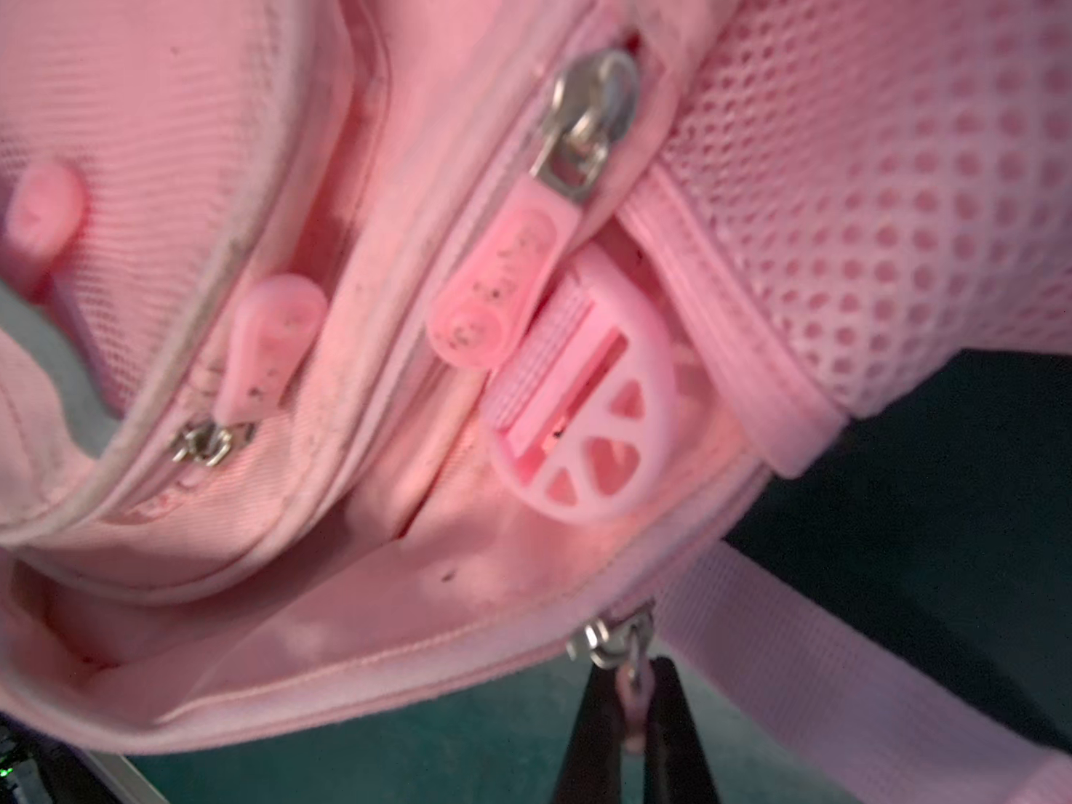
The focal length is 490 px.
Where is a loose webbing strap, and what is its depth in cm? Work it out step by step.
Location: (897, 717)
Endpoints: (856, 798), (930, 678)
Apparent size = √((930 - 856)² + (798 - 678)²) = 141 px
Real size ≈ 2.9 cm
Depth = focal length × real size / apparent size = 490 × 2.9 / 141 = 10.1 cm
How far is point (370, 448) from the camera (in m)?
0.083
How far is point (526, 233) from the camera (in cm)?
6.2
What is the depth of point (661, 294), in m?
0.065
